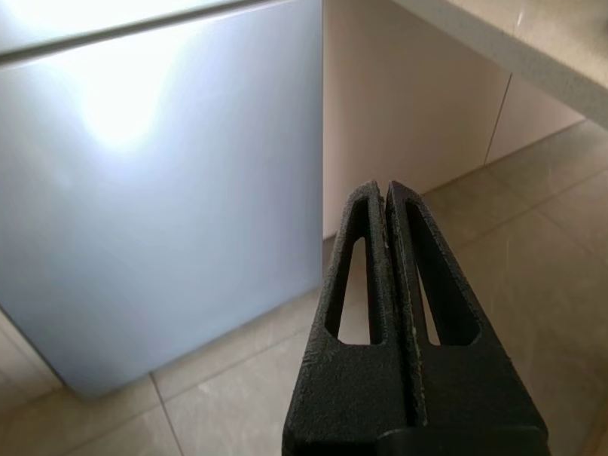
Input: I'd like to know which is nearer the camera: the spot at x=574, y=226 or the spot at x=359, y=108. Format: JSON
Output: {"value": "spot at x=359, y=108"}
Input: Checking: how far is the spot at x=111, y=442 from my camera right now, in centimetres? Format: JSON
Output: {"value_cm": 109.1}
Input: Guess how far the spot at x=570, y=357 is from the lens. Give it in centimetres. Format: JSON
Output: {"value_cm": 115.1}
